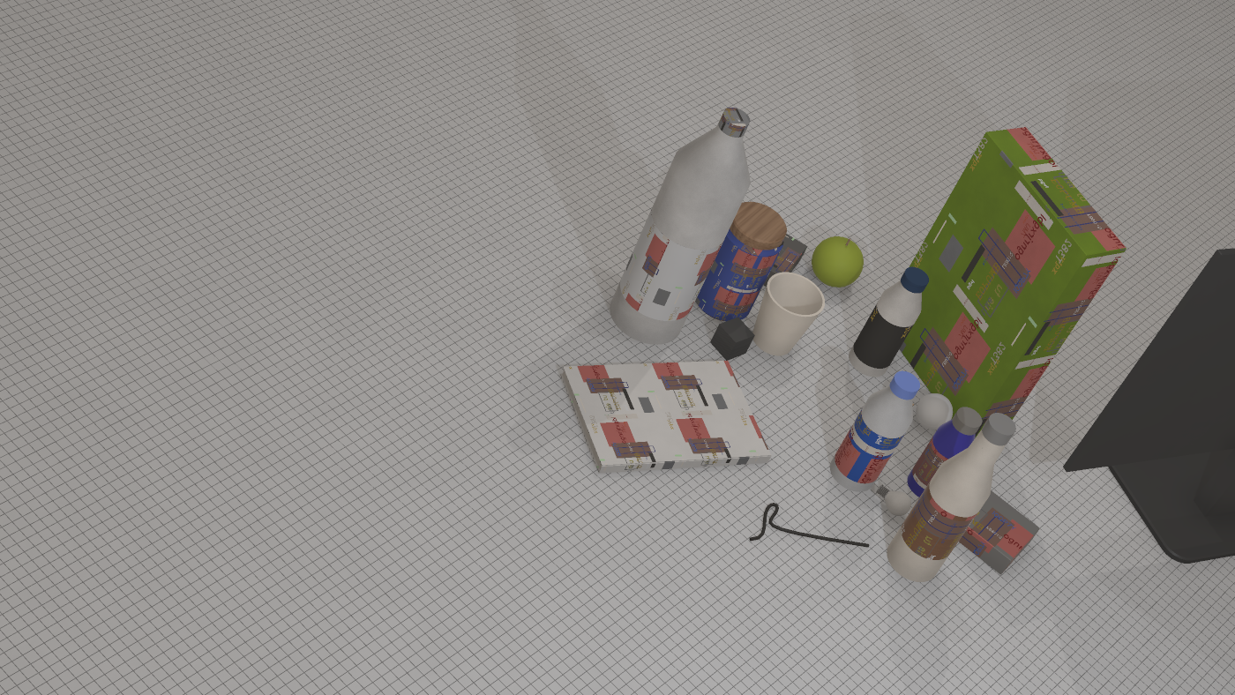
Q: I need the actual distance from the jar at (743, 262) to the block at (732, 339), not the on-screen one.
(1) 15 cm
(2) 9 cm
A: (2)
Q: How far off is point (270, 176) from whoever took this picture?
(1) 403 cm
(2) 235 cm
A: (2)
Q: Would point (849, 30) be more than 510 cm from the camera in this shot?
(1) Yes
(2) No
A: (2)
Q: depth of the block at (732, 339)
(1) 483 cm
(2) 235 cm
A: (2)
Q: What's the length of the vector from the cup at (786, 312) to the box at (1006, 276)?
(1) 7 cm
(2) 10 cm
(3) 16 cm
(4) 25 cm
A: (4)
